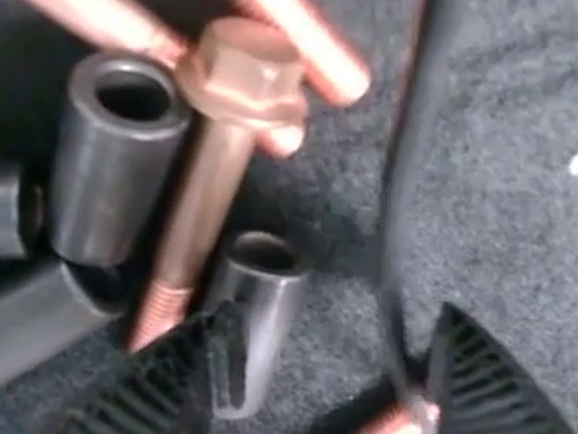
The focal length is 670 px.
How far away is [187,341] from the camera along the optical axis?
11.3cm

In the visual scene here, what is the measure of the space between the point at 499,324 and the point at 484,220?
27 millimetres

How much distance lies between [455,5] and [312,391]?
3.55 inches

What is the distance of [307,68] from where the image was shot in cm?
11.6

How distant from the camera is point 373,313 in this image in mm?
147

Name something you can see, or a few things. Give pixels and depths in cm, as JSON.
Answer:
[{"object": "sleeve", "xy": [253, 319], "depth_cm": 12.8}]

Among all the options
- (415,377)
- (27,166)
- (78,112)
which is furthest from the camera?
(415,377)

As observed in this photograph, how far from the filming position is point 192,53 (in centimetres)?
11.2

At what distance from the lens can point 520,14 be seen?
4.62 inches

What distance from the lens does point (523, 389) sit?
10.2cm

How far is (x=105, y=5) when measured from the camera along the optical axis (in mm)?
109

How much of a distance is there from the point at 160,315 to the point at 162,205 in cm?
2.3

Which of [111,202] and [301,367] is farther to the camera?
[301,367]

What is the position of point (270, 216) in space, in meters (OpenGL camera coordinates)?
(-0.004, 0.000, -0.136)

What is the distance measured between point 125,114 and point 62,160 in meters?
0.01

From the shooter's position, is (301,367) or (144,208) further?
(301,367)

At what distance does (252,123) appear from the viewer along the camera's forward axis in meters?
0.11

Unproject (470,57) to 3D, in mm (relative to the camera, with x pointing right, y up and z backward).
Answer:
(32, 28, -121)
